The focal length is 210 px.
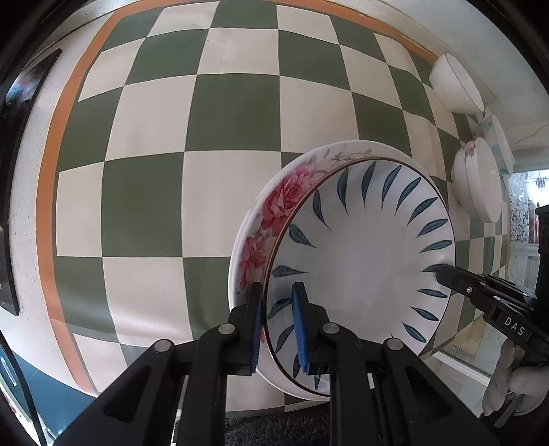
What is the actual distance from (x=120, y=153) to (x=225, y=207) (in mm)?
105

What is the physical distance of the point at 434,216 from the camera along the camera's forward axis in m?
0.141

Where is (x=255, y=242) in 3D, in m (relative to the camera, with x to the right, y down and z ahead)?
(-0.010, 0.005, 0.106)

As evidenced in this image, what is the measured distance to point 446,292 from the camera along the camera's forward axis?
14.1 centimetres

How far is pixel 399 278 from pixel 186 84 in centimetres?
24.9

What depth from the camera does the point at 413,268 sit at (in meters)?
0.156

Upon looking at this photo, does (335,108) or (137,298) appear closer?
(137,298)

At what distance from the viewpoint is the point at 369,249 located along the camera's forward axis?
148mm

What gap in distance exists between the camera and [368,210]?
0.141 meters

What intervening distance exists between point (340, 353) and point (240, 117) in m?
0.168

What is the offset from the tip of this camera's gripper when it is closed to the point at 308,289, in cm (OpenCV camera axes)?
(2.2, 0.4, 0.7)

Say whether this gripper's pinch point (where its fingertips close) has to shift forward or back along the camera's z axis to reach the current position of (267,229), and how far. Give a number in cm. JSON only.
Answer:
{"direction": "back", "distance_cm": 2.3}

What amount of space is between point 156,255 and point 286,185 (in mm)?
107

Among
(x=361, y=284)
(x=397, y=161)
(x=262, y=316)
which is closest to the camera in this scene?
(x=262, y=316)

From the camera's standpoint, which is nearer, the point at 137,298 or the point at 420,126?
the point at 137,298

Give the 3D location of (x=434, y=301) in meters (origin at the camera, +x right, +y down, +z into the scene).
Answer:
(0.146, 0.064, 0.146)

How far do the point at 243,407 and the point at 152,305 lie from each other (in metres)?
0.133

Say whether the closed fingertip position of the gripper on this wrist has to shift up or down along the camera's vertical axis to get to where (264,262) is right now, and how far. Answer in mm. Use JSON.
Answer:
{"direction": "up", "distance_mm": 19}

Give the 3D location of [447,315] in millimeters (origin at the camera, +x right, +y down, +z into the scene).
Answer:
(248, 121, 212)

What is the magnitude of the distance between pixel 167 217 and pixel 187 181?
0.099 ft

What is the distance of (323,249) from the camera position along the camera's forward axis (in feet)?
0.449

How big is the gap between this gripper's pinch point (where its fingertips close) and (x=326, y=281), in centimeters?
3.7

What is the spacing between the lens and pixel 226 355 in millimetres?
67

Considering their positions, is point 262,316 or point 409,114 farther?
point 409,114

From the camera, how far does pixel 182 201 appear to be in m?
0.142

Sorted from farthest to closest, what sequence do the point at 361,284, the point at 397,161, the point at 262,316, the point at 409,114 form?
the point at 409,114, the point at 361,284, the point at 397,161, the point at 262,316

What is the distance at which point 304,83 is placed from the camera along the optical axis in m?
0.160
